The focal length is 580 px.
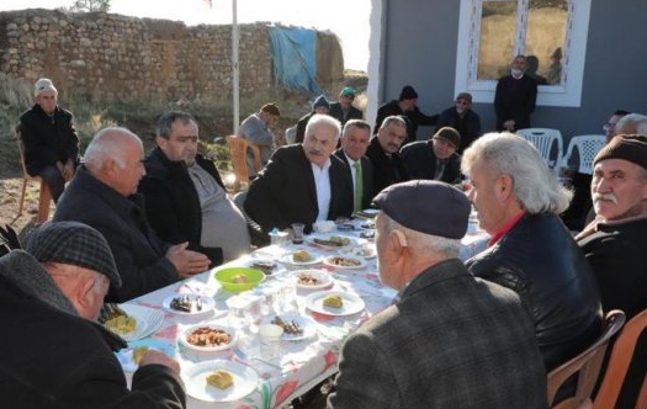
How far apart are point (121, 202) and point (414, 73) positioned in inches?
272

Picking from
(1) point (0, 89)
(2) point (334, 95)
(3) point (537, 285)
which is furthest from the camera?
(2) point (334, 95)

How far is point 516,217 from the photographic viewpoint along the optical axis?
2.42 m

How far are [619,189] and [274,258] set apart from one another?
1.78 meters

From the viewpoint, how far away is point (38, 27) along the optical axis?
14.5m

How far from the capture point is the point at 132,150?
3.23 meters

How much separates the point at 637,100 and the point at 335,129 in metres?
5.21

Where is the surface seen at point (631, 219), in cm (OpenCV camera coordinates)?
(136, 7, 272)

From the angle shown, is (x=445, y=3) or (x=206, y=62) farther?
(x=206, y=62)

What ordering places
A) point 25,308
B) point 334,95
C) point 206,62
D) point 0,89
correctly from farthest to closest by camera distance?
point 334,95
point 206,62
point 0,89
point 25,308

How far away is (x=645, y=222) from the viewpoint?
2.70m

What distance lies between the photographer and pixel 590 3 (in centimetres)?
800

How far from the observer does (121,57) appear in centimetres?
1629

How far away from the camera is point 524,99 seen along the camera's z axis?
821 centimetres

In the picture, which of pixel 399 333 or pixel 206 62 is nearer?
pixel 399 333

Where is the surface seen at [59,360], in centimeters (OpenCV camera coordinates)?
(-59, 35, 126)

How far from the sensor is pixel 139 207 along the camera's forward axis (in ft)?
11.3

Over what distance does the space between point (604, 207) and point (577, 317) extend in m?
1.02

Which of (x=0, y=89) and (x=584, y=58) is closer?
(x=584, y=58)

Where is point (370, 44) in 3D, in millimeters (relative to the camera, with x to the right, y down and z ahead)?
(745, -2595, 9512)

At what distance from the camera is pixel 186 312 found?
2430 mm

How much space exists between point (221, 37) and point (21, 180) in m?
10.9

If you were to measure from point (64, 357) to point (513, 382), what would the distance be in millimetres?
1104
